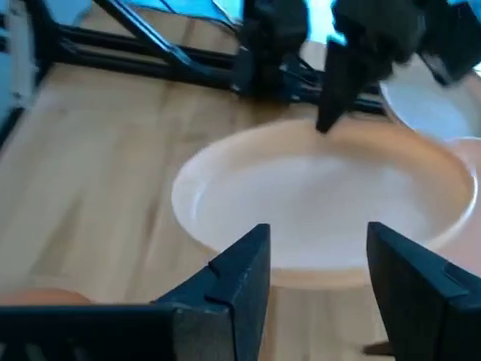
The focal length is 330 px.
<question>How far ahead, along the approach direction, is the plate at pixel (314, 184) from the gripper fingers? In cm, please. Round it.</question>
<answer>roughly 16 cm</answer>
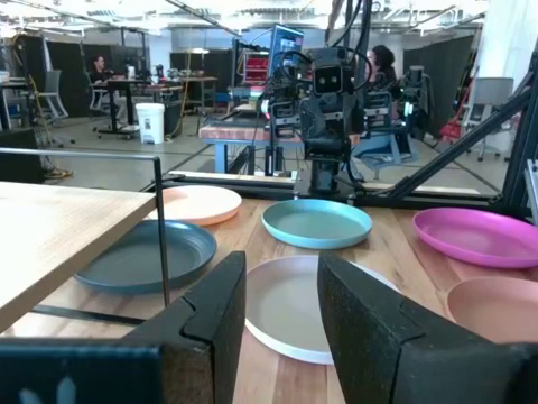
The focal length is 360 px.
<question>How far ahead, along the approach direction, is the dark grey plate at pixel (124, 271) from the gripper fingers? In cm, please. Round it.</question>
<answer>roughly 33 cm</answer>
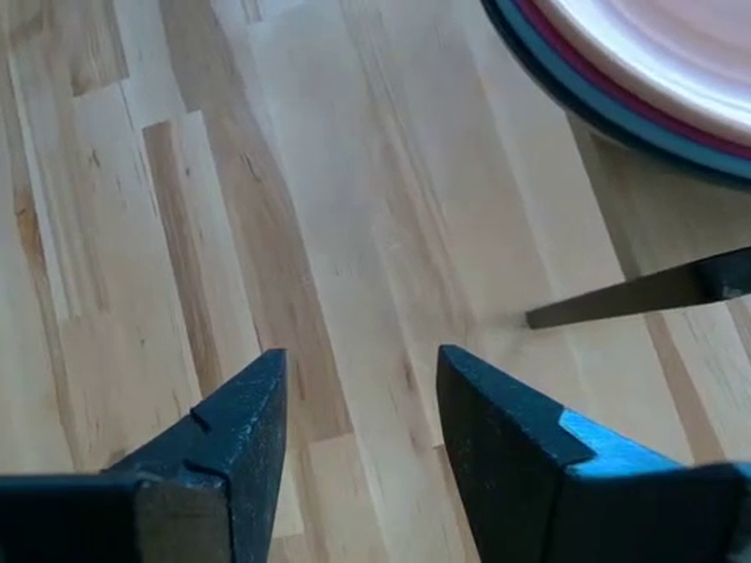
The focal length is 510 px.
<question>How far ahead, along the approach direction, is the pink plate at pixel (707, 55) from the gripper fingers? In cm, please. Round it.</question>
<answer>roughly 5 cm</answer>
